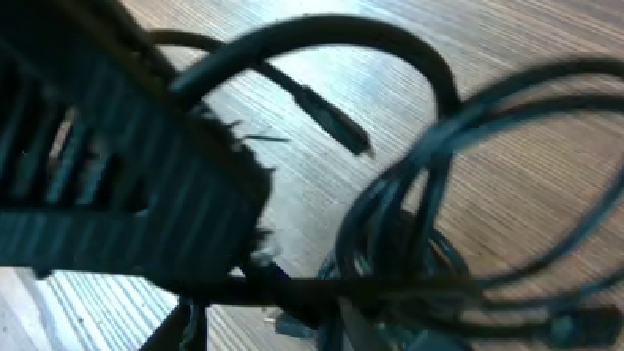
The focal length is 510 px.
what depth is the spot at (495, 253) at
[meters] 0.292 meters
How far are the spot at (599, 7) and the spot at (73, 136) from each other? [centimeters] 30.1 centimeters
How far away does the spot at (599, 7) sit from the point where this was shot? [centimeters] 28.6 centimeters
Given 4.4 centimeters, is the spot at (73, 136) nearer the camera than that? No
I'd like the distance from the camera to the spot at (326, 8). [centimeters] 35.2 centimeters
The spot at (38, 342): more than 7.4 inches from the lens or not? Yes
